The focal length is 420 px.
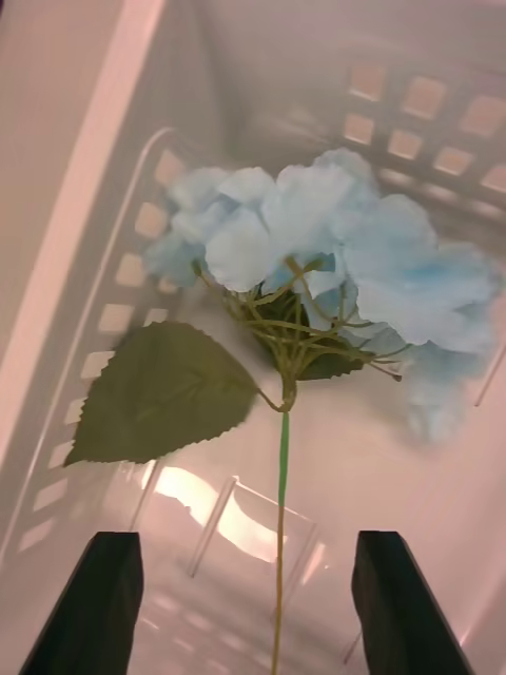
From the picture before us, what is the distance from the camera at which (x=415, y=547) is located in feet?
0.785

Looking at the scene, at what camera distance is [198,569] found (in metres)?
0.267

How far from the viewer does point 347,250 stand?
164 millimetres

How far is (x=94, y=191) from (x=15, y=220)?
178 millimetres

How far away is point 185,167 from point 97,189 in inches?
2.52

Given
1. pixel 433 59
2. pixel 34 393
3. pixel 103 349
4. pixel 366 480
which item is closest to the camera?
pixel 433 59

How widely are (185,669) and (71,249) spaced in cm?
24.9

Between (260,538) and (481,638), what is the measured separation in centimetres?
13.1

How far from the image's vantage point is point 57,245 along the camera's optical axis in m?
0.164

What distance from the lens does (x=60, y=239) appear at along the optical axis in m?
0.163

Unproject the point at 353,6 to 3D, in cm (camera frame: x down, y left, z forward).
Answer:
(-11.1, -3.5, 13.7)

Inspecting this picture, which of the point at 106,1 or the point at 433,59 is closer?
the point at 433,59

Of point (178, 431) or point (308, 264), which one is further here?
point (178, 431)

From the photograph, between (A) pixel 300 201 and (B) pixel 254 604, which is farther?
(B) pixel 254 604

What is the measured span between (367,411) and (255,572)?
4.92 inches

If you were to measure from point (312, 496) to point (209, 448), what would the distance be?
0.229ft

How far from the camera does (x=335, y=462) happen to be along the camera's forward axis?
0.810 feet

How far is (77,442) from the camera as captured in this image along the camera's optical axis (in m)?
0.217

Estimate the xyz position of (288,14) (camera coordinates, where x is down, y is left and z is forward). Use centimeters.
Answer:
(-11.9, -1.4, 15.0)

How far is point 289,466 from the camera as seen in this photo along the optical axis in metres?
0.253

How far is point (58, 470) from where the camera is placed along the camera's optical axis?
216 millimetres

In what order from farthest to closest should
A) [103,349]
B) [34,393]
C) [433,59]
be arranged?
[103,349], [34,393], [433,59]

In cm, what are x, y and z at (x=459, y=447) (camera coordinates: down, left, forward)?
(6.2, -11.8, 23.2)
